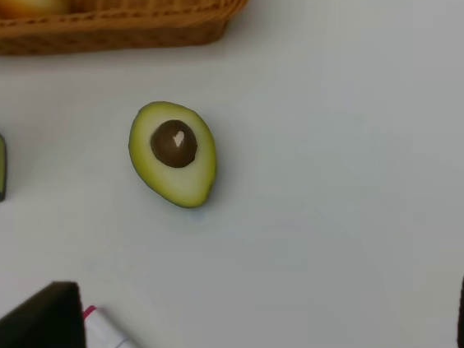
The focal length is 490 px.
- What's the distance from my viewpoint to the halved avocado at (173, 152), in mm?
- 373 mm
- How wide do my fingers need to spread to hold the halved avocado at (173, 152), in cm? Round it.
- 7 cm
